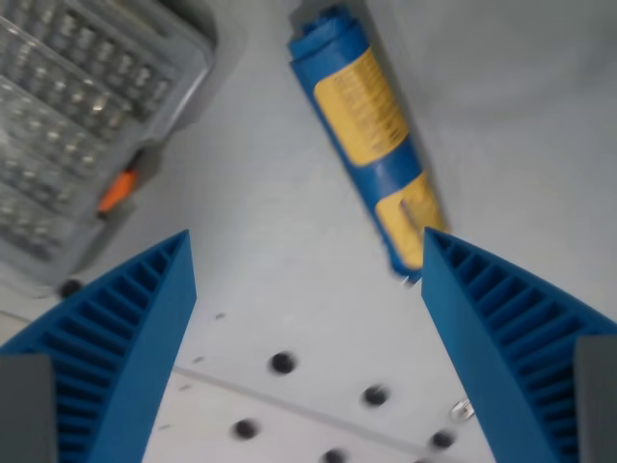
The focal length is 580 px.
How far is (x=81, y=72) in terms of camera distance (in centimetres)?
28.7

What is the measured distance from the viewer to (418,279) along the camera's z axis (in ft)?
1.10

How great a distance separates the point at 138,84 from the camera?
292 mm

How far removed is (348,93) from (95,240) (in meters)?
0.17

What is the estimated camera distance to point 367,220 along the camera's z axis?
0.35 m

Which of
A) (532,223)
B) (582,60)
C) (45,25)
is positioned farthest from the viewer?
(532,223)

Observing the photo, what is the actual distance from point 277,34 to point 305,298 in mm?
158

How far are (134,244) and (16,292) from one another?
0.08 meters

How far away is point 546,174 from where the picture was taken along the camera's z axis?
1.112 ft

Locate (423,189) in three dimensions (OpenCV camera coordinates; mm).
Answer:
(61, -26, 315)

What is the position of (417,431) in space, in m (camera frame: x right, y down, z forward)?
(0.076, 0.138, 0.418)

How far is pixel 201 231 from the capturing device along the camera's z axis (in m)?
0.34

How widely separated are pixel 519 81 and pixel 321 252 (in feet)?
0.48

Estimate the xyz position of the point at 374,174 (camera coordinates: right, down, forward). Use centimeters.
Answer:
(3.3, -3.4, 30.7)

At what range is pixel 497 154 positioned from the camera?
33.3cm

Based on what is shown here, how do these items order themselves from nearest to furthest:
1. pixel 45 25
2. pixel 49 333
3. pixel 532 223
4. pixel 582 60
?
pixel 49 333 → pixel 45 25 → pixel 582 60 → pixel 532 223

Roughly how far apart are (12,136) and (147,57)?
0.08 m

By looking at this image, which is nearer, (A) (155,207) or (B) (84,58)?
(B) (84,58)

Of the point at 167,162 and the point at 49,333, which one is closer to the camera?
the point at 49,333

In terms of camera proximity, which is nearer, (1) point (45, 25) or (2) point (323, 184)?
(1) point (45, 25)

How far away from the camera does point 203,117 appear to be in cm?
31.6

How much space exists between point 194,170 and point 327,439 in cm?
21.6

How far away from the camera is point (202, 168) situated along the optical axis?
1.078 ft
